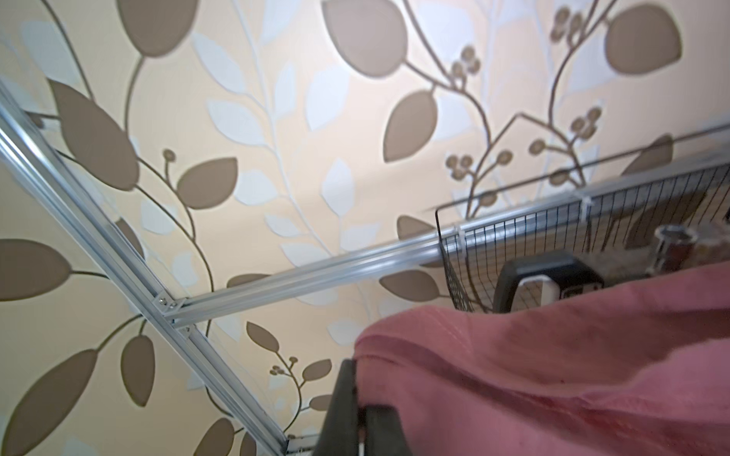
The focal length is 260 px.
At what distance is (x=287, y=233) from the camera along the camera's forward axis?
390mm

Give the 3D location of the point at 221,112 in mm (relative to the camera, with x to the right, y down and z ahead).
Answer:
(-179, -134, 320)

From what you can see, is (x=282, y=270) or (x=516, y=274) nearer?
(x=516, y=274)

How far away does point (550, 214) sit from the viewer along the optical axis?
34.0cm

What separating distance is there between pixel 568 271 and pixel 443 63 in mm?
232

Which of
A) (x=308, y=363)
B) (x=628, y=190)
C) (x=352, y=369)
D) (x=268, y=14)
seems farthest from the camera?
(x=308, y=363)

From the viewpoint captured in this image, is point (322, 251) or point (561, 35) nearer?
point (561, 35)

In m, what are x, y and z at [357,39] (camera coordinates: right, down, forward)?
(-0.008, -0.193, 0.282)

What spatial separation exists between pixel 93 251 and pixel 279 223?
11.10 inches

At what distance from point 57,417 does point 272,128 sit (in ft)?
1.387

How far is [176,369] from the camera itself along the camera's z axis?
464 millimetres

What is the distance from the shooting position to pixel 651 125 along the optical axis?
1.019ft

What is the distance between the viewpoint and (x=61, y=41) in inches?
11.54

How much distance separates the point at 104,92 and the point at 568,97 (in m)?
0.557

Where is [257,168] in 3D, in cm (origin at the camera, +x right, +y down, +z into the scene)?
(-14.6, -7.6, 34.9)

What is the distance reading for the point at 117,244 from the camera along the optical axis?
39.5 centimetres

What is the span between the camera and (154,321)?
1.438 ft

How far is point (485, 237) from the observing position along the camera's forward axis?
0.359 m

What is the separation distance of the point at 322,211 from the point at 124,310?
35.9 cm

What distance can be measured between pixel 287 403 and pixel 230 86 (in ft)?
1.966

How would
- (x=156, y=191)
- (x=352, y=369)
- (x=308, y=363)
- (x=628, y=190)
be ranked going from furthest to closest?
(x=308, y=363) → (x=156, y=191) → (x=628, y=190) → (x=352, y=369)

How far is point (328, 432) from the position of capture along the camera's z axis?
0.204 ft

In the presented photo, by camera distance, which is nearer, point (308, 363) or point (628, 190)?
point (628, 190)
